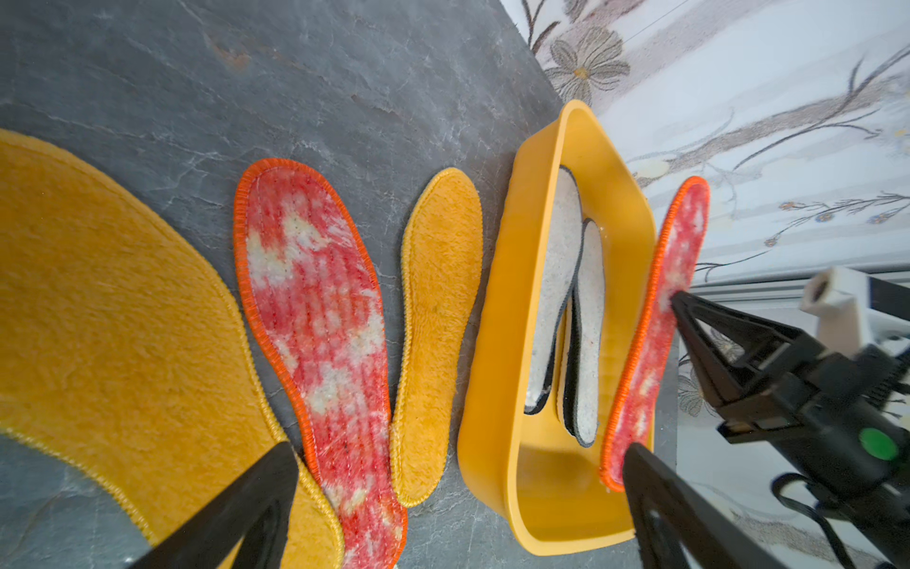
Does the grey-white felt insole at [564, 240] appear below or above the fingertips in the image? above
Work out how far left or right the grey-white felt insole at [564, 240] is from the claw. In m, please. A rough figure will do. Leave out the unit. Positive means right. 0.11
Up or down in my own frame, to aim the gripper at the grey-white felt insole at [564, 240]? down
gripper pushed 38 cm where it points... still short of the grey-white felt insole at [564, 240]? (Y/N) N
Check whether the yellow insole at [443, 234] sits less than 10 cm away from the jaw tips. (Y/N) N
